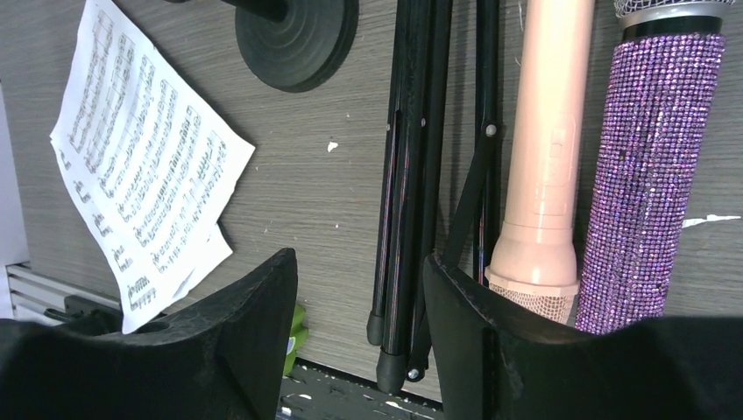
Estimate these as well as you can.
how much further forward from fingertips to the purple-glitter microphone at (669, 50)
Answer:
Estimated 7.1 cm.
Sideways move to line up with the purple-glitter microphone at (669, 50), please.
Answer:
I'd say 13.0 cm to the right.
